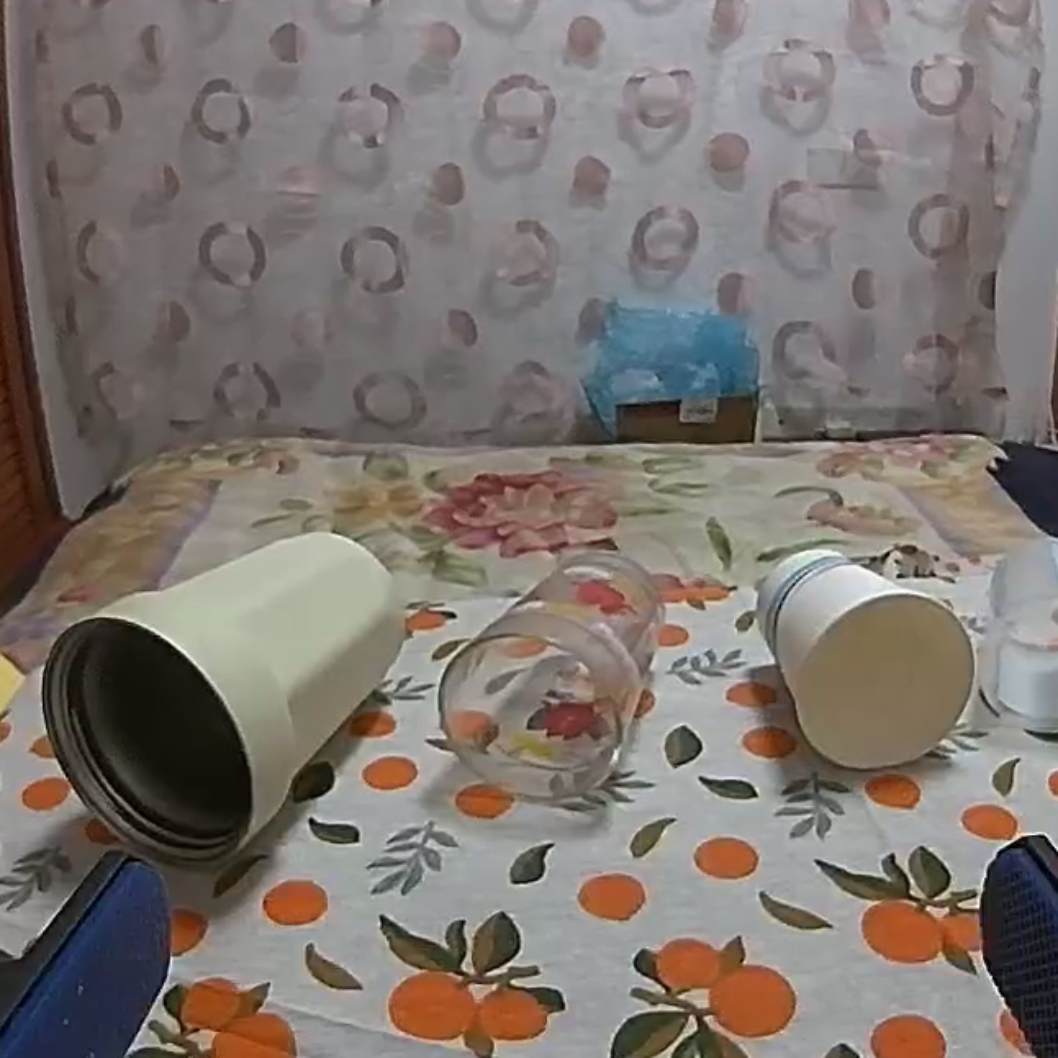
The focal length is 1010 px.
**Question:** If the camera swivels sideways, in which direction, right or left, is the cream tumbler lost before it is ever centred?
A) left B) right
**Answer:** B

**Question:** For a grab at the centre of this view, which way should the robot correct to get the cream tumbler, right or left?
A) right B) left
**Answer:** B

